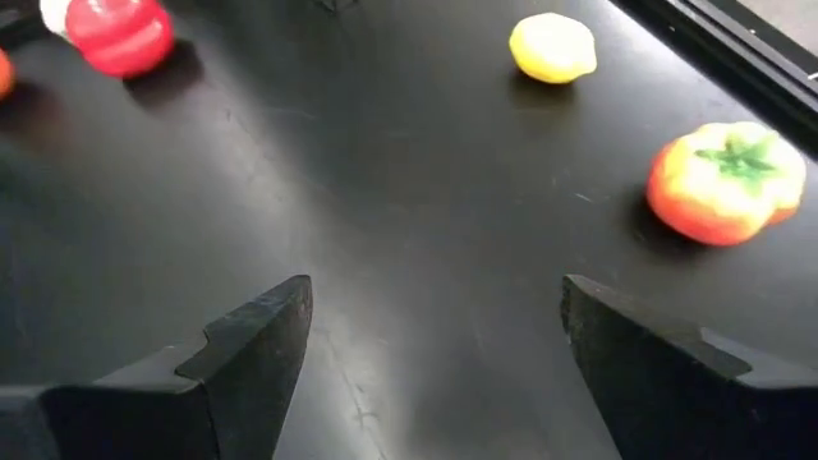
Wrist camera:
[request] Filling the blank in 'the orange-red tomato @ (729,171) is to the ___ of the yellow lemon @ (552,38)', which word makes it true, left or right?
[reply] Right.
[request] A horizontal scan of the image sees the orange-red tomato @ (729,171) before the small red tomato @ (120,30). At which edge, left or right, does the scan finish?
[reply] Left.
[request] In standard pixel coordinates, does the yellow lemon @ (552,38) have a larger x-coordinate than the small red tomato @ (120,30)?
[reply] Yes.
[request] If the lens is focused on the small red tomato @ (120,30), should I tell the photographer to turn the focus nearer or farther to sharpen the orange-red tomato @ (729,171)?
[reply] Nearer.
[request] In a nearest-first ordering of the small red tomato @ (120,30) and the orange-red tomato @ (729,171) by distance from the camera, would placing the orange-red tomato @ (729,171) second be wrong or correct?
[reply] Wrong.
